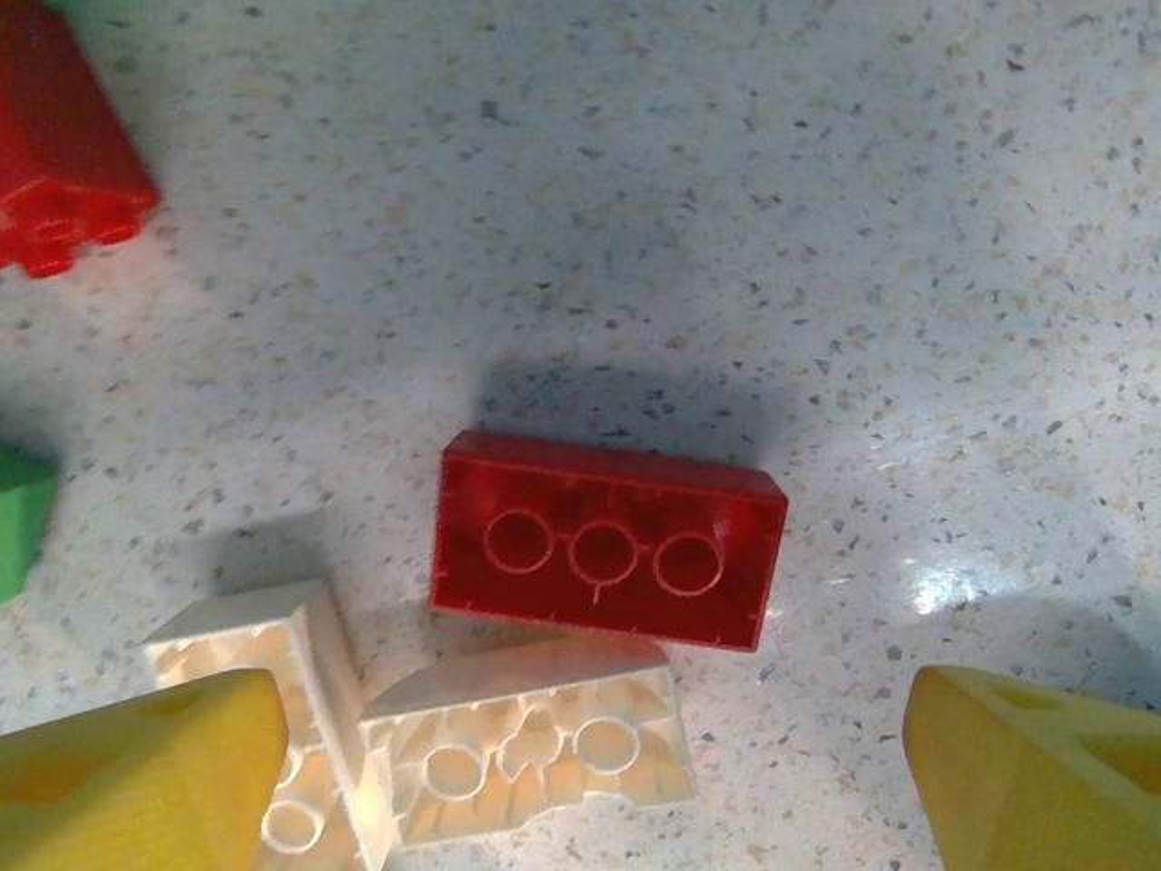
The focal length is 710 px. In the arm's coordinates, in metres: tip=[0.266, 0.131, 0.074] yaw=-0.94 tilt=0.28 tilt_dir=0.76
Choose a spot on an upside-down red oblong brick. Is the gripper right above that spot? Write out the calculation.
Upside-down red oblong brick: pixel (608, 538)
Spot straight below the gripper: (600, 581)
Gap right in the image ≈ 0.001 m
Gap up in the image ≈ 0.007 m
Image right, in the arm's axes = (cos(yaw), sin(yaw)) = (cos(-0.94), sin(-0.94)) = (0.590, -0.808)
Image up, in the arm's axes = (-sin(yaw), cos(yaw)) = (0.808, 0.590)
Move = gap right × image right + gap up × image up = 0.001 × (0.590, -0.808) + 0.007 × (0.808, 0.590) = (0.006, 0.003) m
Goal = tip + move = (0.266, 0.131) + (0.006, 0.003) = (0.272, 0.134) m
Length of the move = √(0.006² + 0.003²) = 0.007 m
Lined up (within 0.02 m)? 0.007 < 0.02, so yes
